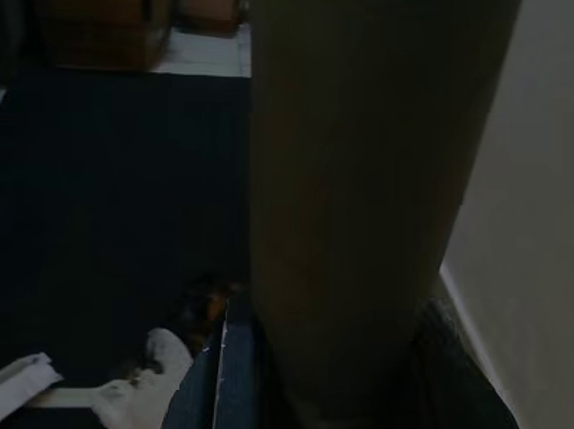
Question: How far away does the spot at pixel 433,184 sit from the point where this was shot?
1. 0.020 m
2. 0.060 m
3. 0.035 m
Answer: 2. 0.060 m

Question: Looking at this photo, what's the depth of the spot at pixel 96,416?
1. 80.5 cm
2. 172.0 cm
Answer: 1. 80.5 cm

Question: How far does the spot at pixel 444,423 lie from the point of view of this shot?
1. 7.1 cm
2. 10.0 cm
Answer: 1. 7.1 cm

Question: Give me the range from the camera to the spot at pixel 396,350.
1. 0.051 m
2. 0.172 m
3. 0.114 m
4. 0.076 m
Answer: 4. 0.076 m

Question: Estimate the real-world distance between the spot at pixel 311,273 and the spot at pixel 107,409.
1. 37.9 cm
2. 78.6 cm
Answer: 2. 78.6 cm

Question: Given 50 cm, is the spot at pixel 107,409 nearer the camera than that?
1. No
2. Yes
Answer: 1. No

